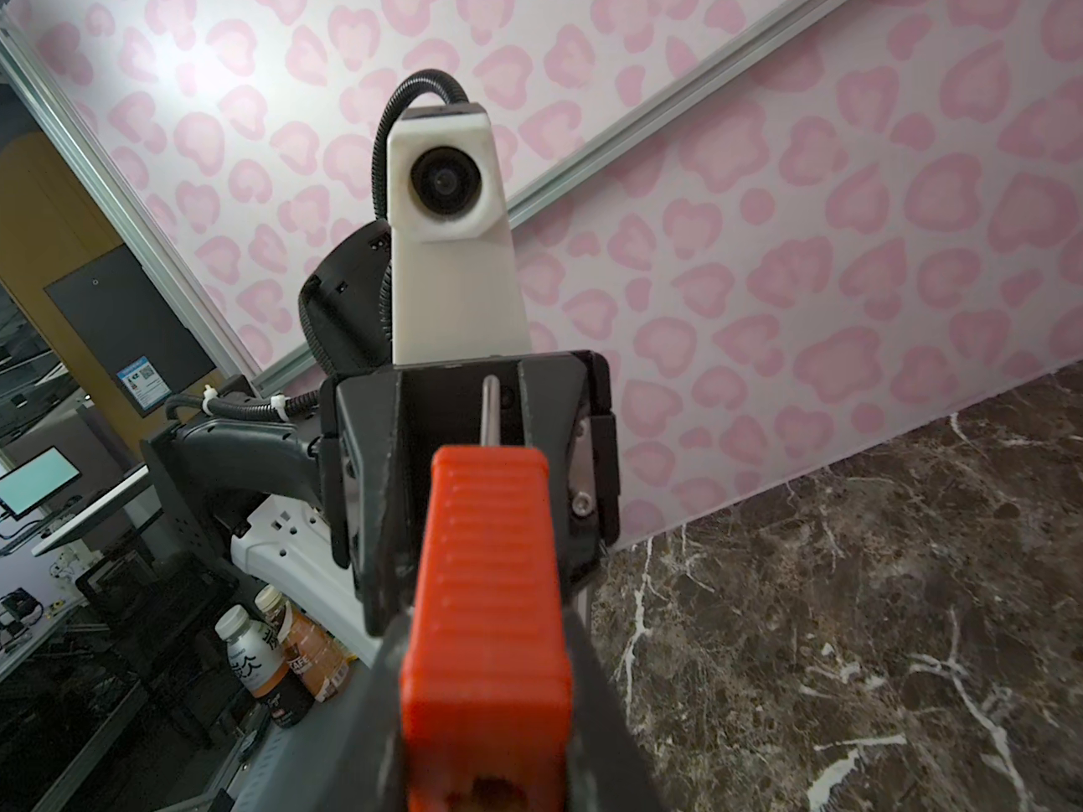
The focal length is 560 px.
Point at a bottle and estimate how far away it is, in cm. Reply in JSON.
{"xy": [257, 663], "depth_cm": 7.7}
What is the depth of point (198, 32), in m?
0.659
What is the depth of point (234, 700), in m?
0.070
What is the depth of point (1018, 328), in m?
0.577
